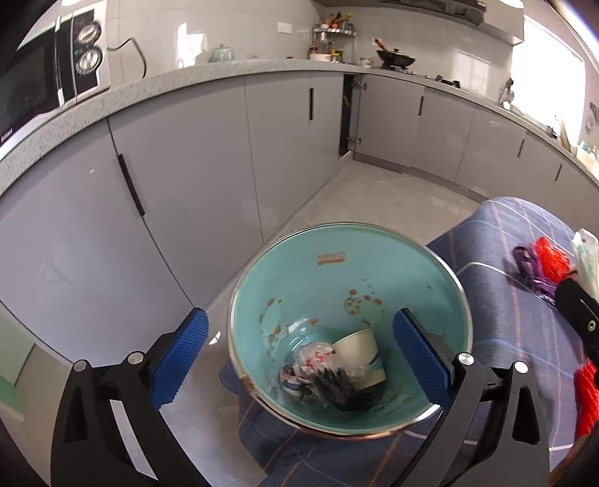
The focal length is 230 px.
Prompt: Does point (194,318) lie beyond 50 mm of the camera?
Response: yes

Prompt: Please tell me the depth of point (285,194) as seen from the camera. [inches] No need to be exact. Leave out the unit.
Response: 39

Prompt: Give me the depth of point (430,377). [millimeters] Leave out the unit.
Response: 67

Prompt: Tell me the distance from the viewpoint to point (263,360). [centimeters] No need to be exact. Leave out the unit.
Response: 25

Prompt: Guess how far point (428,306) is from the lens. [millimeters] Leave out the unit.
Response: 233

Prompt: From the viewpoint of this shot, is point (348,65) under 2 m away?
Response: yes

